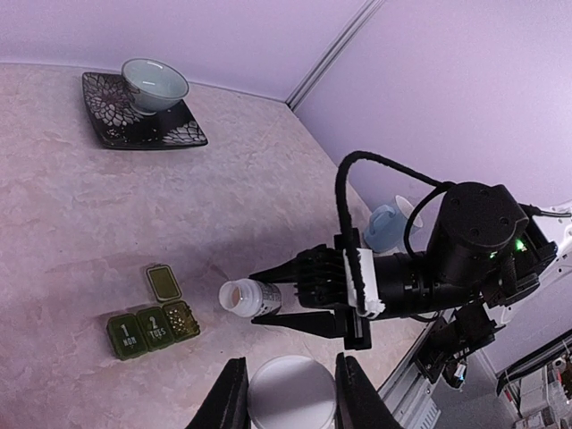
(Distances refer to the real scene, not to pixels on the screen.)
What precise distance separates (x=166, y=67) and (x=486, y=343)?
756mm

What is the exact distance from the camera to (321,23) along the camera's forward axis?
748mm

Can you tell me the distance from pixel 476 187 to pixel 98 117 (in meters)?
0.480

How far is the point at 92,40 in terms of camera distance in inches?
18.00

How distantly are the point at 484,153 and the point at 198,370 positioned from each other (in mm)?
733

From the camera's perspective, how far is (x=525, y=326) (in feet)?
1.954

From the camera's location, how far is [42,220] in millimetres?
271

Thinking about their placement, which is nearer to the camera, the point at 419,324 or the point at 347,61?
the point at 419,324

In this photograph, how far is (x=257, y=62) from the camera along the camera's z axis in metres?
0.760

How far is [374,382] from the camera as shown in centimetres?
40.6

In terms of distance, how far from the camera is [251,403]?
3.14 inches

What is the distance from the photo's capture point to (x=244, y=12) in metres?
0.604

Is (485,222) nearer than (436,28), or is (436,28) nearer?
(485,222)

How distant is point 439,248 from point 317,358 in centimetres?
24.6

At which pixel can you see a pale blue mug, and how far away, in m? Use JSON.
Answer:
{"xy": [384, 228], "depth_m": 0.603}

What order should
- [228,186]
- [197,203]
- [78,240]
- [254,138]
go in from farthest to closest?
[254,138], [228,186], [197,203], [78,240]

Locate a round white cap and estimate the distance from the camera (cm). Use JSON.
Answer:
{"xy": [289, 397], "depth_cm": 8.1}

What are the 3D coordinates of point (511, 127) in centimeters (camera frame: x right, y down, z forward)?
(52.6, -20.5, 59.0)

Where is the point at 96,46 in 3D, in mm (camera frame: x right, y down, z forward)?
(-368, -325, 474)
